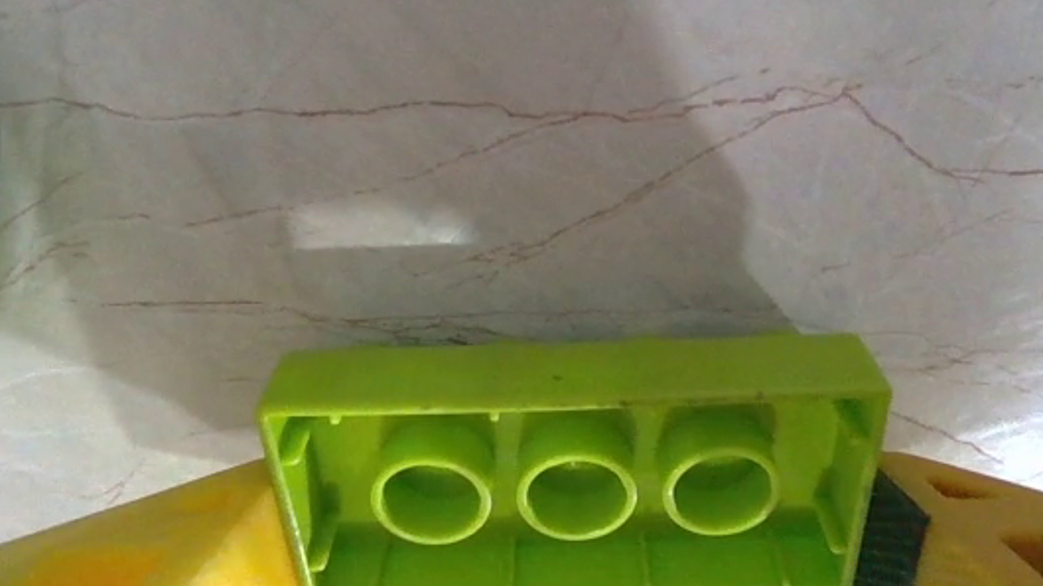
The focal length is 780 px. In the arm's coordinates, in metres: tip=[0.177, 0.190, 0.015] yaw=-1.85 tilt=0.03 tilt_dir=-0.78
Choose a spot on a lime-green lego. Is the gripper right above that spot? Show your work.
Lime-green lego: pixel (513, 474)
Going straight down, the gripper lands at: (580, 498)
Offset right in the image ≈ -0.008 m
Offset up in the image ≈ 0.005 m
Image right, in the arm's axes = (cos(yaw), sin(yaw)) = (cos(-1.85), sin(-1.85)) = (-0.276, -0.961)
Image up, in the arm's axes = (-sin(yaw), cos(yaw)) = (0.961, -0.276)
Move = offset right × image right + offset up × image up = -0.008 × (-0.276, -0.961) + 0.005 × (0.961, -0.276) = (0.007, 0.006) m
Goal = tip + move = (0.177, 0.190) + (0.007, 0.006) = (0.184, 0.196) m
Length of the move = √(0.007² + 0.006²) = 0.009 m
Lined up (within 0.02 m)? 0.009 < 0.02, so yes
